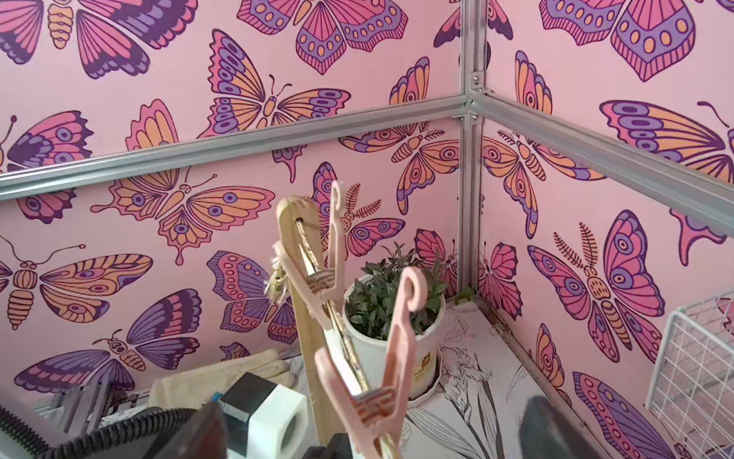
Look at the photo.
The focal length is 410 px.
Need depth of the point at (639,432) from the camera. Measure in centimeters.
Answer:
55 cm
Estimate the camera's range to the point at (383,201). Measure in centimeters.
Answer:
78 cm
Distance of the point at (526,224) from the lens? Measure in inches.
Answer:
27 in
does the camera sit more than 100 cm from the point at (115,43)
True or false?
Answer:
False
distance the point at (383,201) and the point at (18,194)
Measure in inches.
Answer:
22 in
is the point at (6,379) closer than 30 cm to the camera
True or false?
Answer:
False
